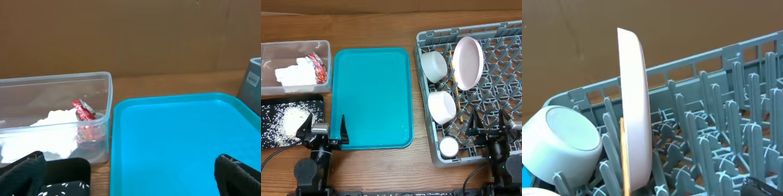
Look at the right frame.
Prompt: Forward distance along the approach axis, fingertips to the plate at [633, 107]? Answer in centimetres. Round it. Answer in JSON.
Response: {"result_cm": 10}

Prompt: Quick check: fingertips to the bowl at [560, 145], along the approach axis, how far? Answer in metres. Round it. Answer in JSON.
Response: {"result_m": 0.17}

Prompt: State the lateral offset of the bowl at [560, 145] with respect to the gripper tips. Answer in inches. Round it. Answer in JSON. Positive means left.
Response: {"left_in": 3}

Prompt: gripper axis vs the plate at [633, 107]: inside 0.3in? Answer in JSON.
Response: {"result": false}

